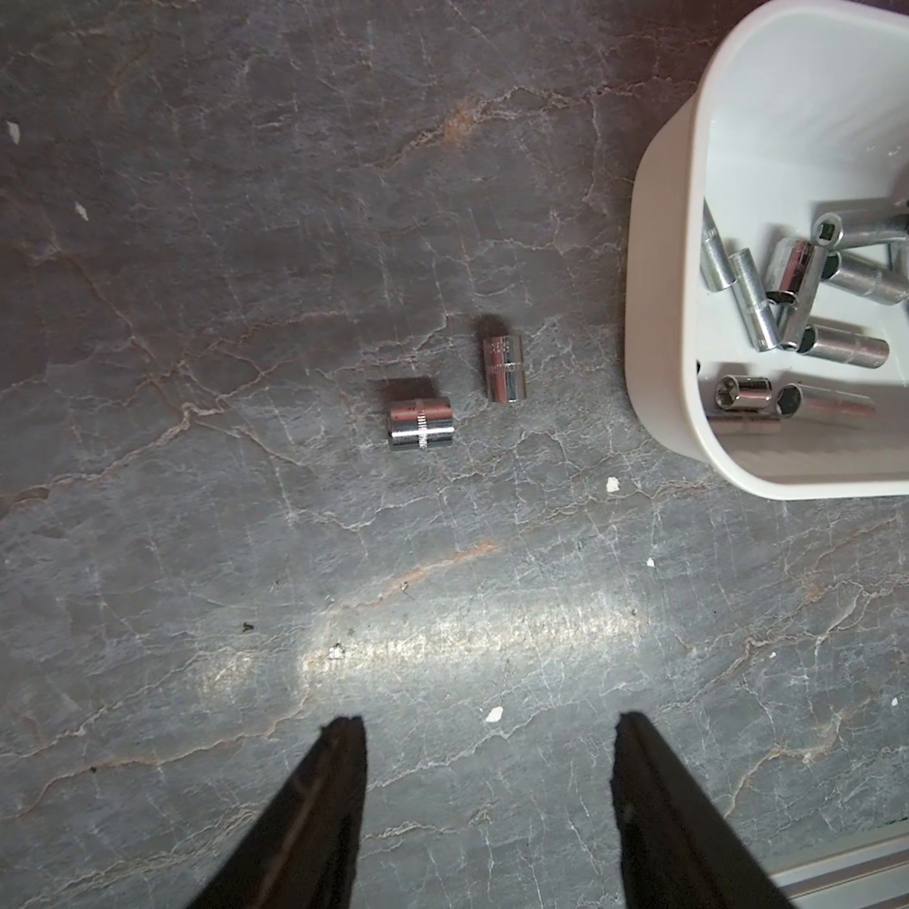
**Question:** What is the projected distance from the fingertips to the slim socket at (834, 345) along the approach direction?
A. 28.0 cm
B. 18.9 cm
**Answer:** B

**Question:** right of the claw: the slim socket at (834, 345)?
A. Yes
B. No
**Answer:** A

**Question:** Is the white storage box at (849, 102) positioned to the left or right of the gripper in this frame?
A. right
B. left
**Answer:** A

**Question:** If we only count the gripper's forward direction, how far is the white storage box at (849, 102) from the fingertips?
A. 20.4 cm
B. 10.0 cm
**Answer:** A

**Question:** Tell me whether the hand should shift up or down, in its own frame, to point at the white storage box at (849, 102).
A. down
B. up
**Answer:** B

